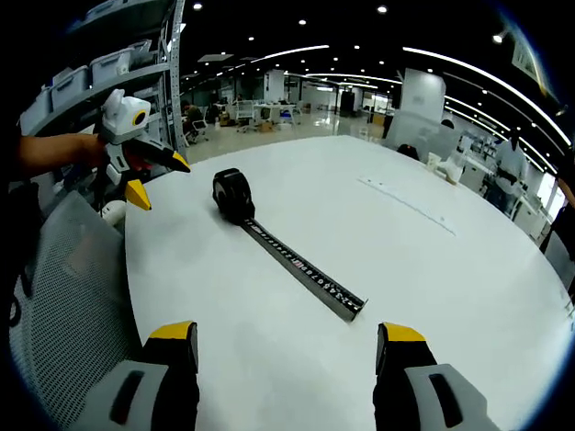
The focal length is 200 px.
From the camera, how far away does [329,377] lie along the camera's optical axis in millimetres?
139

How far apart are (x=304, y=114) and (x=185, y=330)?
5780 mm

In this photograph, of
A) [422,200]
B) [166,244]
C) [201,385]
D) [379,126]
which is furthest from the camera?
[379,126]

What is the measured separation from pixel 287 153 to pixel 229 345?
24.82 inches

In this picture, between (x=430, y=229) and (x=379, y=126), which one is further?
(x=379, y=126)

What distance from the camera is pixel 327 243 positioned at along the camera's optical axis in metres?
0.302

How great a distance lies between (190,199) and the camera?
1.340 feet

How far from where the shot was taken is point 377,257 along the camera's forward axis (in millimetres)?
276

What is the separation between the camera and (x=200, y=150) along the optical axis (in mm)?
3329

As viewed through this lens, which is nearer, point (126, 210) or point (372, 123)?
point (126, 210)

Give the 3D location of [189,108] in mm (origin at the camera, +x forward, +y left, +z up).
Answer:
(3746, 2331, 2609)

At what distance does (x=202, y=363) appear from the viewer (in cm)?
14.3

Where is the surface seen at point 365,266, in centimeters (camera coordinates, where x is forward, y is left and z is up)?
(26.2, -11.4, -7.3)

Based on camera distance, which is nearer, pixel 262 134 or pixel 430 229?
pixel 430 229

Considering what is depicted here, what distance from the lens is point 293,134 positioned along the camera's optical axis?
402.2cm

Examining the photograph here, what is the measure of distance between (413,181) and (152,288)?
2.457ft

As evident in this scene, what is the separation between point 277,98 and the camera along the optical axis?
520.8 centimetres

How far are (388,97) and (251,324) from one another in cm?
644.3

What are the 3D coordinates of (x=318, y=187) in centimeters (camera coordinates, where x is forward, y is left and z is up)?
(46.3, -7.4, 6.9)

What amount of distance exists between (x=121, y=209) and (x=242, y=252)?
0.457 m

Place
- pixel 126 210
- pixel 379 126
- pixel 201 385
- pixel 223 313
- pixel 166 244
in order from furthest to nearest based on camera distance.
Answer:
pixel 379 126 → pixel 126 210 → pixel 166 244 → pixel 223 313 → pixel 201 385

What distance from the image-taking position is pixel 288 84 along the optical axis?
5.089 m

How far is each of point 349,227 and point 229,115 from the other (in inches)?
210.40
